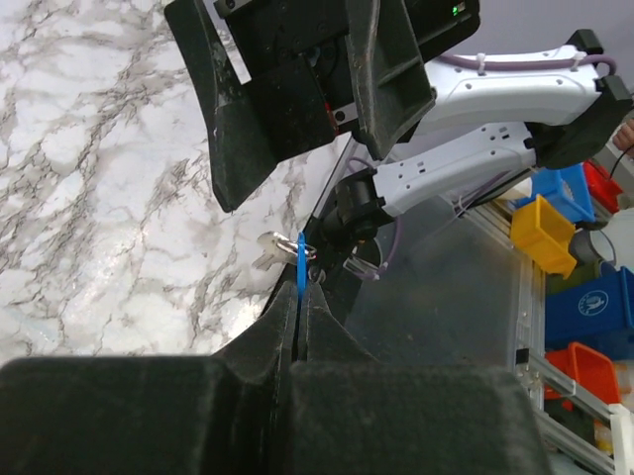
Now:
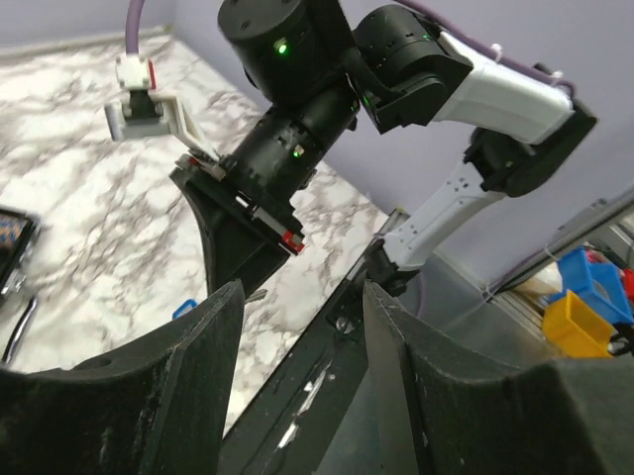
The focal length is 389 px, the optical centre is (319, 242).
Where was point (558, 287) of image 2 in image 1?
[528, 192]
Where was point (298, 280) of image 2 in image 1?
[259, 229]
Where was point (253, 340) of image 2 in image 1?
[217, 314]
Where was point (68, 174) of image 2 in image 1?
out of view
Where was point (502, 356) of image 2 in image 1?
[475, 274]
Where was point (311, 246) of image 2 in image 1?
[269, 183]
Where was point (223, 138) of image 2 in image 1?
[134, 45]
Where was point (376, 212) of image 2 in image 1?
hidden
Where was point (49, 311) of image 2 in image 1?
out of view
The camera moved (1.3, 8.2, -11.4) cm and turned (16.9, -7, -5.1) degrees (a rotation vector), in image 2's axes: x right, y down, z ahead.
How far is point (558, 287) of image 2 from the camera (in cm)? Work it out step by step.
In image 1: (528, 192)
Lens distortion: small
With the camera's turn undone = (528, 192) rotated by (-16.9, 7, 5.1) degrees = (596, 331)
Parallax in y = 331 − 287 = 44 px
Pixels from centre = 331 − 242 = 89 px
Depth = (focal length × move down − pixels from centre × move ahead) / parallax = (389 × 8.2 − 89 × (-11.4)) / 44 = (3189.8 − (-1014.6)) / 44 = 4204.4 / 44 = 95.6 cm
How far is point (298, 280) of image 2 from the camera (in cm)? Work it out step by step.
In image 1: (259, 229)
Lens distortion: small
With the camera's turn undone = (259, 229) rotated by (-16.9, 7, 5.1) degrees = (302, 342)
Parallax in y = 342 − 280 = 62 px
Pixels from centre = 342 − 242 = 100 px
Depth = (focal length × move down − pixels from centre × move ahead) / parallax = (389 × 8.2 − 100 × (-11.4)) / 62 = (3189.8 − (-1140)) / 62 = 4329.8 / 62 = 69.8 cm
